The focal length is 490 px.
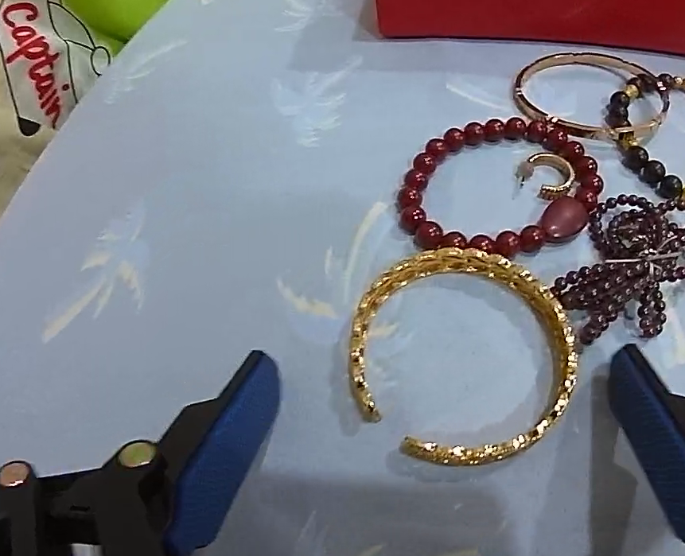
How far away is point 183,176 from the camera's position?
6.84 inches

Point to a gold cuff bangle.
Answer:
(463,363)

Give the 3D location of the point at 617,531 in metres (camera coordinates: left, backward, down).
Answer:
(-0.061, -0.092, 0.064)

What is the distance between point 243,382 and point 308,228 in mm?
62

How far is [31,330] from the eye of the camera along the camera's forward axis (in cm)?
14.9

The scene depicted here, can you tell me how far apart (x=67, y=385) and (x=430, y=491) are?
0.368ft

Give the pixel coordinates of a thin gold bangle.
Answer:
[585, 89]

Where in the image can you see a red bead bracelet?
(495,193)

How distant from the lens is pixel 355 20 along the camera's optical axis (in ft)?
0.702

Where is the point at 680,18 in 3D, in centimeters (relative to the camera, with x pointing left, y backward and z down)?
(-14.4, -15.3, -11.2)

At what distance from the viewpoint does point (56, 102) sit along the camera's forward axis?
262 mm

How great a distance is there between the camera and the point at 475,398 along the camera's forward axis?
118mm

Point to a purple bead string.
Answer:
(636, 258)

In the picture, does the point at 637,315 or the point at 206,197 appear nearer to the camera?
the point at 637,315

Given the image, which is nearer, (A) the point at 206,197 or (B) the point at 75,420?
(B) the point at 75,420

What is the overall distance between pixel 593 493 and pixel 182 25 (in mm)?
279

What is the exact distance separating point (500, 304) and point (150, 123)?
160mm

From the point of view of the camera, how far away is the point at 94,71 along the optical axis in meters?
0.275

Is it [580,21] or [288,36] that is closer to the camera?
[580,21]

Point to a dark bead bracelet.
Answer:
(677, 145)

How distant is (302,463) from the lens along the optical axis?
116mm

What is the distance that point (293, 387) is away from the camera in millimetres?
127
